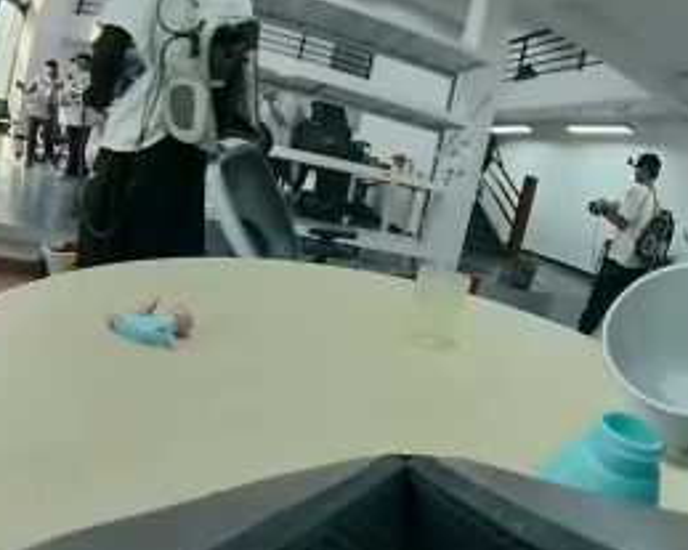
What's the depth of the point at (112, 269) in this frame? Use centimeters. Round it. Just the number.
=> 58
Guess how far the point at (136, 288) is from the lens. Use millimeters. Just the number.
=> 530
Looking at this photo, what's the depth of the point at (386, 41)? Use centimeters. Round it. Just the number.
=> 224
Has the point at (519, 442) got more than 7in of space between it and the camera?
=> yes
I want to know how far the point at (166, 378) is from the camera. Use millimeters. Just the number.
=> 344
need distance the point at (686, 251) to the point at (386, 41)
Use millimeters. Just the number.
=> 4280
